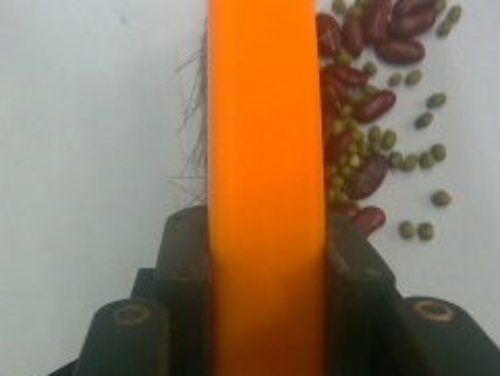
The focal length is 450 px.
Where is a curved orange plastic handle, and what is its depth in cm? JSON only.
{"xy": [266, 206], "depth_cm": 8.6}
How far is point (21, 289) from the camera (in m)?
0.17
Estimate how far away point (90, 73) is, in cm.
17.4
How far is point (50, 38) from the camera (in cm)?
17.8
